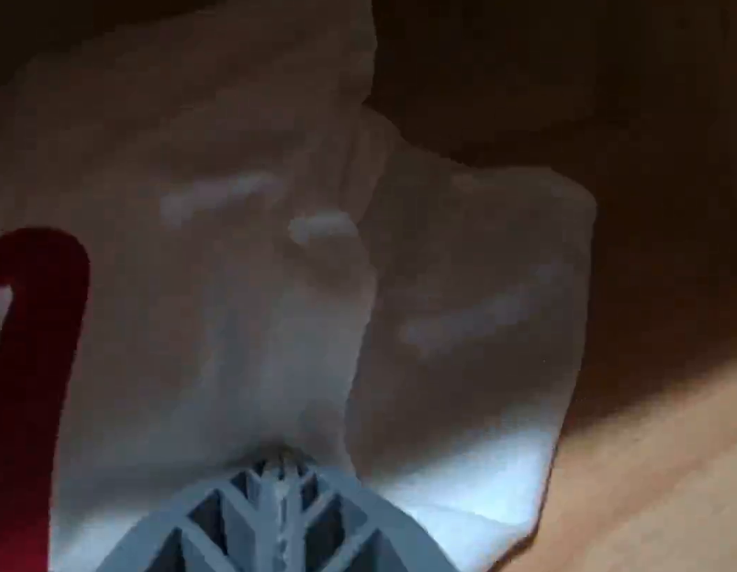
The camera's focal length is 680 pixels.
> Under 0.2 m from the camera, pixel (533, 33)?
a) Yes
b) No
b) No
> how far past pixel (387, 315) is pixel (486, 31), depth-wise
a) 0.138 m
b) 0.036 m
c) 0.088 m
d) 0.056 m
a) 0.138 m
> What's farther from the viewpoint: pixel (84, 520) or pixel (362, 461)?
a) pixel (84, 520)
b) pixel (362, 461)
b) pixel (362, 461)
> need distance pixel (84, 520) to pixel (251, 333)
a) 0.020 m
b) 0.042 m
b) 0.042 m
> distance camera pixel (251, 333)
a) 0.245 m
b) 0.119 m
b) 0.119 m
